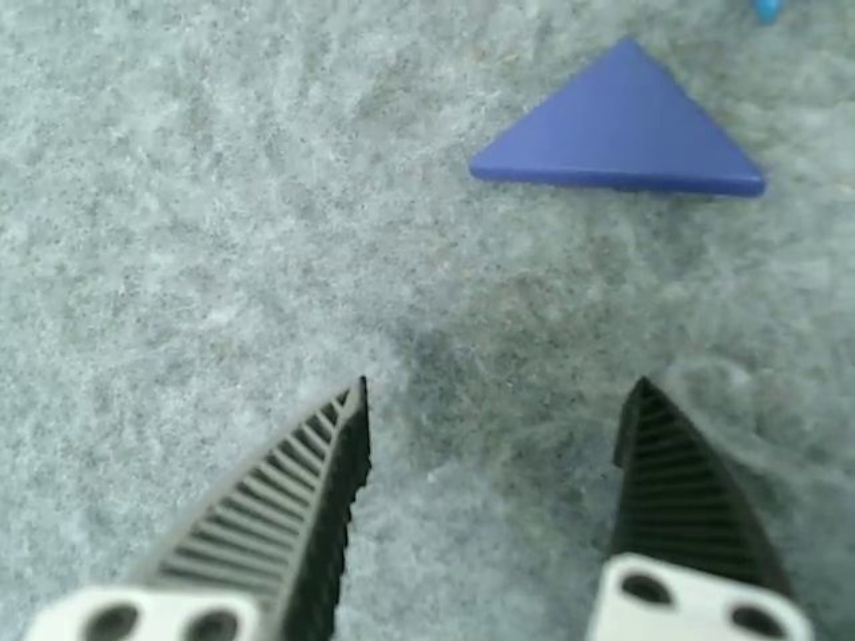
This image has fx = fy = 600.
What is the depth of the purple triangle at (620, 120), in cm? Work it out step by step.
True size ≈ 3.3 cm
Edges: (616, 188), (627, 38)
Size in the image = sqrt((627 - 616)^2 + (188 - 38)^2) = 150 px
Distance = focal length * true size / size in the image = 600 * 3.3 / 150 = 13.2 cm
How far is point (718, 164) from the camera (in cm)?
12.3
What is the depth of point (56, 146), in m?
0.189
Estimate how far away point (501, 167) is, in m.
0.138
